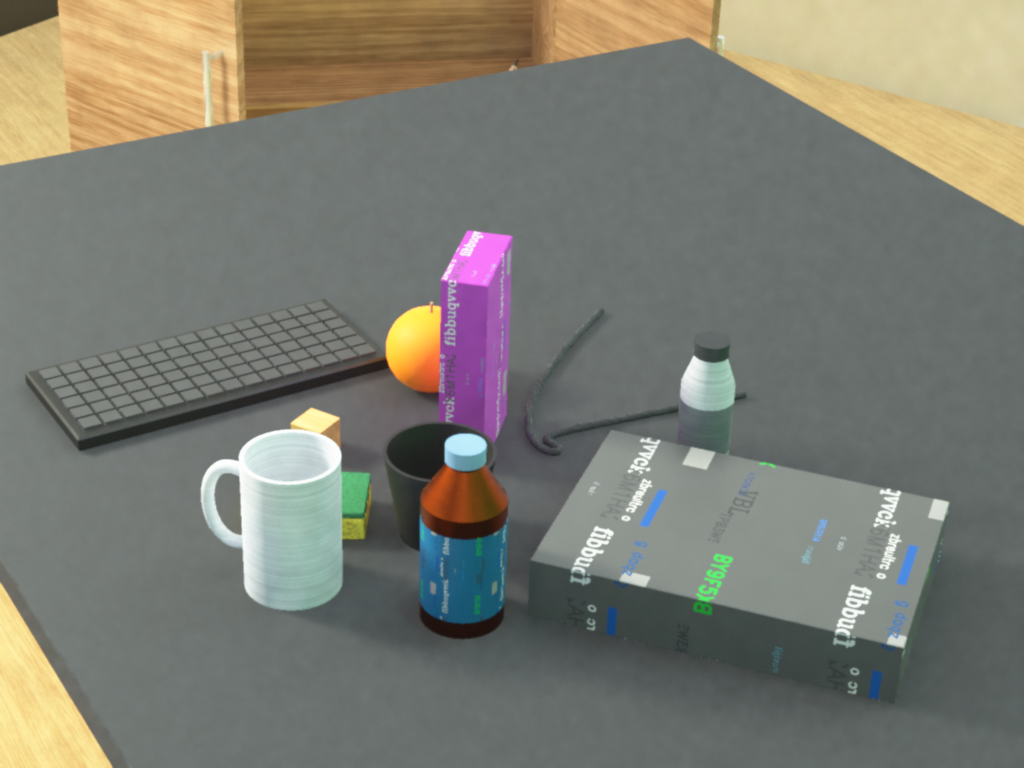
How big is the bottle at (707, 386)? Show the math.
Real size ≈ 9.9 cm
Endpoints: (702, 448), (713, 331)
Apparent size = √((713 - 702)² + (448 - 331)²) = 118 px
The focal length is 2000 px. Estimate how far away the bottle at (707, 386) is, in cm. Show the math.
Distance from the camera = focal length × real size / apparent size = 2000 × 9.9 / 118 = 167.8 cm
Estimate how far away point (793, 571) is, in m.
1.497
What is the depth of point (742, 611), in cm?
145.6
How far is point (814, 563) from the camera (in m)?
1.507
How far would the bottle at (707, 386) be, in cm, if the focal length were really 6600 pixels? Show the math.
Distance from the camera = focal length × real size / apparent size = 6600 × 9.9 / 118 = 553.7 cm
